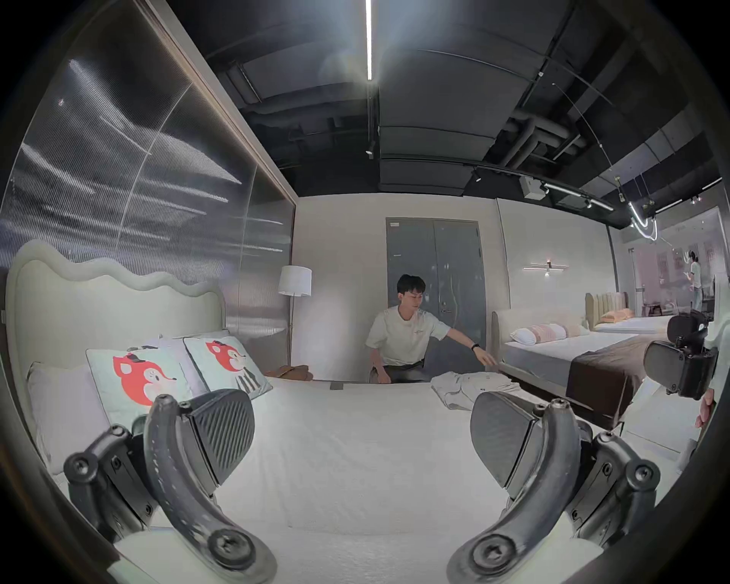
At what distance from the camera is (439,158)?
2.218 metres

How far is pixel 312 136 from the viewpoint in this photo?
282.8 centimetres

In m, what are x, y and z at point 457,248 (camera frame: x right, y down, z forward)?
(1.343, -0.640, 2.943)

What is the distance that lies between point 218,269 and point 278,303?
116.0 cm

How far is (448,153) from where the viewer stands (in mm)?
2118

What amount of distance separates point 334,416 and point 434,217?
2.963m

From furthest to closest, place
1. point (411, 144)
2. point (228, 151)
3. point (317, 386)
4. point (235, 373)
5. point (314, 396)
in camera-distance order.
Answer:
point (411, 144)
point (228, 151)
point (317, 386)
point (314, 396)
point (235, 373)

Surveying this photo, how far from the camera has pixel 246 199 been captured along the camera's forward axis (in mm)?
1819

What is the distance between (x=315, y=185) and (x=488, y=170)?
120.11 inches

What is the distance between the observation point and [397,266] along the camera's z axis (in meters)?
2.953

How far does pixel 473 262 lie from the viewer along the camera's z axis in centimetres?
291.0

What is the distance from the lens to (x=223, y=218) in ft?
4.892

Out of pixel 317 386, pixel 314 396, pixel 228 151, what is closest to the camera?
pixel 314 396

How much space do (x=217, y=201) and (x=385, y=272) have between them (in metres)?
2.190

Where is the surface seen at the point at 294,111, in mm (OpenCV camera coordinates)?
(-944, -2414, 2126)

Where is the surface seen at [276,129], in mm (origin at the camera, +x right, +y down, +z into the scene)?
(-1387, -2529, 2552)

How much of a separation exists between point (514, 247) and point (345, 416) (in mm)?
3426

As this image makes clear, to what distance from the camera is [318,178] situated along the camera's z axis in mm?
3176

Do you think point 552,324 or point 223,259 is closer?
point 223,259

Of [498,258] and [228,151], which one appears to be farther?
[498,258]

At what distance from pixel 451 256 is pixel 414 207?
90.8 cm

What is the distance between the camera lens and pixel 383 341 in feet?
5.295
